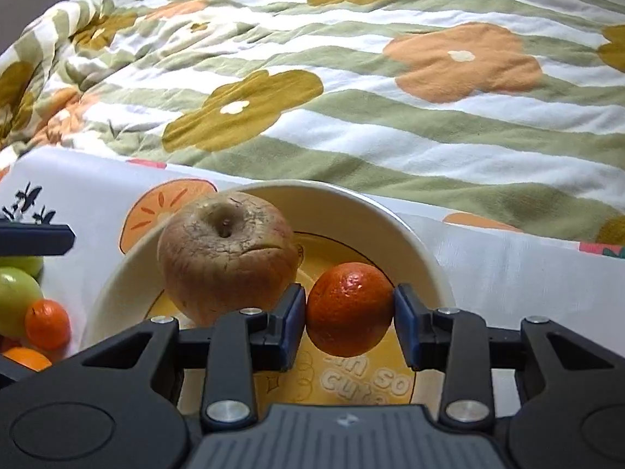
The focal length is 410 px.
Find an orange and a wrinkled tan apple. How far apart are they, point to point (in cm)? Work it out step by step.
Orange: at (351, 305), depth ≈ 13.3 cm
Wrinkled tan apple: at (226, 251), depth ≈ 17.3 cm
Difference in the image plane ≈ 5.6 cm
Depth difference = 17.3 − 13.3 = 4.0 cm
Total distance = √(difference in the image plane² + depth difference²) = √(5.6² + 4.0²) = 6.9 cm
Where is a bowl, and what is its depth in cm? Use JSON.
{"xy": [338, 224], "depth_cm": 23.0}
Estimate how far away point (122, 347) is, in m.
0.077
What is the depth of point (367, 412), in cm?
5.8
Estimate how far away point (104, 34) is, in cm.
107.8
